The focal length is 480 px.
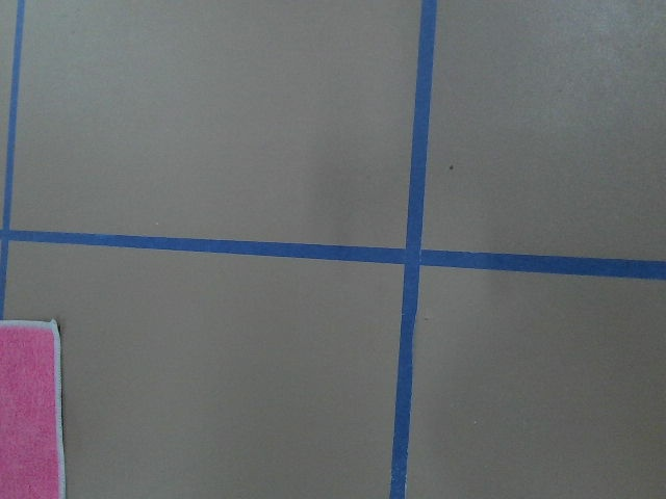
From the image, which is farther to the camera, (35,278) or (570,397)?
(35,278)

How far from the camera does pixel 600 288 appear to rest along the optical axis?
0.887ft

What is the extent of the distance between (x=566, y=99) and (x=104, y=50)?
37.6 cm

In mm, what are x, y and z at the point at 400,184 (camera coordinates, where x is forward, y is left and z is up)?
(316, -44, 42)

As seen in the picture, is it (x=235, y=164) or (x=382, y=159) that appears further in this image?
(x=235, y=164)

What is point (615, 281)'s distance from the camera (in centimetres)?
26.8

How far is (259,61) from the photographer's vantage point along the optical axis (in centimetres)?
36.1

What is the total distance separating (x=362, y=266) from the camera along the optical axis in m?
0.32

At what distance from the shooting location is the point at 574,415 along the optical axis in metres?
0.27

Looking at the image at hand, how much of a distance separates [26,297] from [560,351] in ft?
1.48

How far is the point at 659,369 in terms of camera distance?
259 mm

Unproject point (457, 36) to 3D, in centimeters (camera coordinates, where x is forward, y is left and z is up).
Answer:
(30.6, -7.9, 13.4)

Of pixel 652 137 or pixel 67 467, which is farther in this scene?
pixel 67 467

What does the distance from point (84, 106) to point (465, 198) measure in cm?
34.4

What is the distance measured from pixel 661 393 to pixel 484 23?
0.781ft

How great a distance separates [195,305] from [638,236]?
30.2 centimetres

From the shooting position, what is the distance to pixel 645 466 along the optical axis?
259 mm

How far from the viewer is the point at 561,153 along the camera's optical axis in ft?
0.92

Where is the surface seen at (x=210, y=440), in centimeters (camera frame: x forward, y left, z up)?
(36.5, 9.3, -14.7)

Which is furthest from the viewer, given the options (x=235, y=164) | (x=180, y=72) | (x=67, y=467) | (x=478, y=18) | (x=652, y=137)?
(x=67, y=467)

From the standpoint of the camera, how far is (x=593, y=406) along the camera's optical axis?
270 millimetres

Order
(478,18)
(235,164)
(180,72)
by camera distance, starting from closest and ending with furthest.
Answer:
(478,18), (235,164), (180,72)

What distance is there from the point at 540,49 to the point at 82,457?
47.2cm
